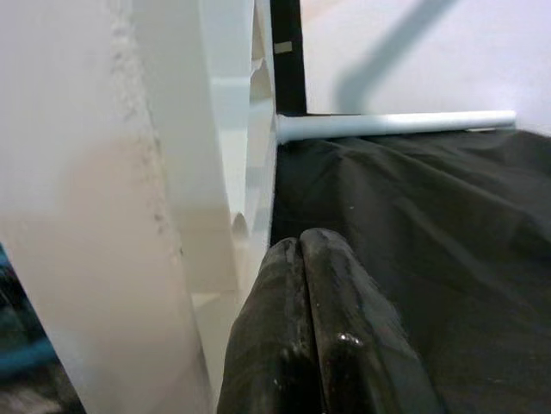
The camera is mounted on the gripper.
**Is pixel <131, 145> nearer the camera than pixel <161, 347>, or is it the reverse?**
pixel <131, 145>

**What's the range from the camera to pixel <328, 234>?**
3.4 inches

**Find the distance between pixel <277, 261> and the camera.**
3.1 inches

